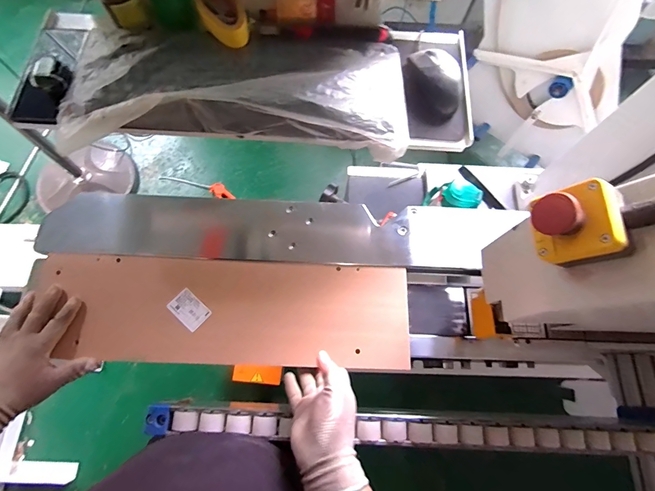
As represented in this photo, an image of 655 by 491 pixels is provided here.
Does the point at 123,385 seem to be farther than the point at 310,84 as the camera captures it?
Yes

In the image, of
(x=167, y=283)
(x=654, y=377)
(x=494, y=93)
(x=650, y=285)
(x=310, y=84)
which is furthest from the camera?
(x=494, y=93)

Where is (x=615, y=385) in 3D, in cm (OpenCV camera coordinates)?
(57.9, 28.3, 69.6)

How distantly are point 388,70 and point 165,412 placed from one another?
0.587m

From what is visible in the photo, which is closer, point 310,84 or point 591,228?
point 591,228

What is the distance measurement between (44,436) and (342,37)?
65.19 inches

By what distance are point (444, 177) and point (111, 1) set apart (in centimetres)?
84.9

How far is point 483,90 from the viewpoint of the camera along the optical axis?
157.0 cm

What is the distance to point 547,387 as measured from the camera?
119.0 cm

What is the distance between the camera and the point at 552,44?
3.975ft

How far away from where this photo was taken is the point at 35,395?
46.0cm

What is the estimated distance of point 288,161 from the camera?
5.388 feet

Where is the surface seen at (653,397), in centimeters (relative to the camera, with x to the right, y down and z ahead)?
(61.8, 28.9, 65.5)

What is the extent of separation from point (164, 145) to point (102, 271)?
1.288 meters

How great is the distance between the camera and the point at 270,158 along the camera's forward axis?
1.644 meters

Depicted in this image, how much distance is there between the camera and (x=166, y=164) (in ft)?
5.251

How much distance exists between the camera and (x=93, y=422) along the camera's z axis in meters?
1.284

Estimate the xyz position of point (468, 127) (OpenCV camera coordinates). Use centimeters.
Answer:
(19.8, -16.6, 48.5)

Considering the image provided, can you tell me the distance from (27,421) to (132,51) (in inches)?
57.88

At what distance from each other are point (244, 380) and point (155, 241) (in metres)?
0.737

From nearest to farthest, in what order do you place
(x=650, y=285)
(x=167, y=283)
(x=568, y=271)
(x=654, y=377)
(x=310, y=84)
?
(x=650, y=285) < (x=568, y=271) < (x=310, y=84) < (x=167, y=283) < (x=654, y=377)

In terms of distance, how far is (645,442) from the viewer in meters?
0.516

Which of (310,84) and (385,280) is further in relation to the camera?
(385,280)
